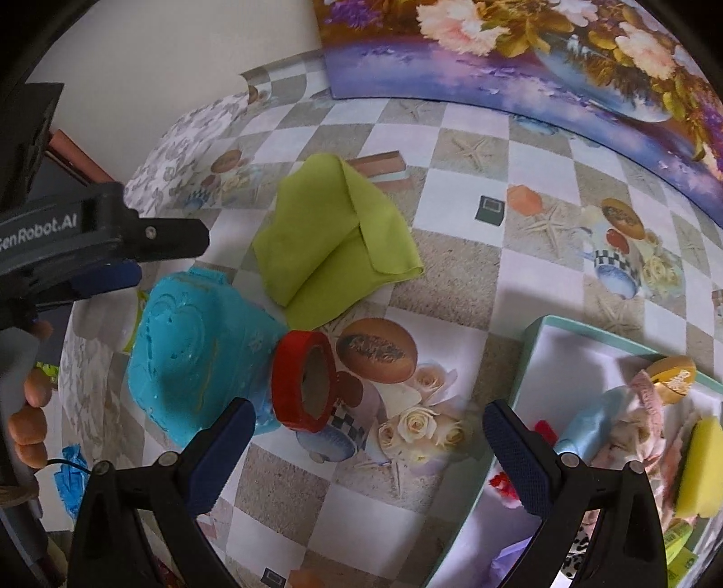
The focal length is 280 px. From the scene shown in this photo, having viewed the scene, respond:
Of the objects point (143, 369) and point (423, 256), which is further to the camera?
point (423, 256)

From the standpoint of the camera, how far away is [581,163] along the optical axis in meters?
0.170

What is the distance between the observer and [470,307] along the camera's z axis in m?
0.166

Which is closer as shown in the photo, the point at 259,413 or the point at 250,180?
the point at 259,413

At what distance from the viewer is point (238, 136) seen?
288 millimetres

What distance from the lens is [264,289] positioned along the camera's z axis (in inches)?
8.08

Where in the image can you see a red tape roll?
(305, 380)

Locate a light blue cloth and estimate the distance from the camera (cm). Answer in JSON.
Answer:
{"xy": [588, 429], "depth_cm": 9.1}

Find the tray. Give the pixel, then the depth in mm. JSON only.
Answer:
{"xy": [532, 343], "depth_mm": 126}

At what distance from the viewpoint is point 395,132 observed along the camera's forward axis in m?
0.221

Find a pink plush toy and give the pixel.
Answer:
(632, 420)

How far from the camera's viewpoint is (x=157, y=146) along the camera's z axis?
390 millimetres

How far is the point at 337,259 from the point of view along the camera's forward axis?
192mm

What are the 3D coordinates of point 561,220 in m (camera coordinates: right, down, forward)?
(0.149, -0.075, 0.164)

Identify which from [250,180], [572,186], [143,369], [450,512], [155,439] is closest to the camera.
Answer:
[143,369]

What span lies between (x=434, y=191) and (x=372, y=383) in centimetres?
14.9

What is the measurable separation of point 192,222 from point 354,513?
19.1 cm

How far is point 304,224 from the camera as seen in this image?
201 mm

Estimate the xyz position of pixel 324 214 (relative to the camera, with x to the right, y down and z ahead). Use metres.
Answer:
(-0.032, -0.079, 0.199)

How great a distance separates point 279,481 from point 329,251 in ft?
0.547

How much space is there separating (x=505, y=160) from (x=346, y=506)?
0.953ft
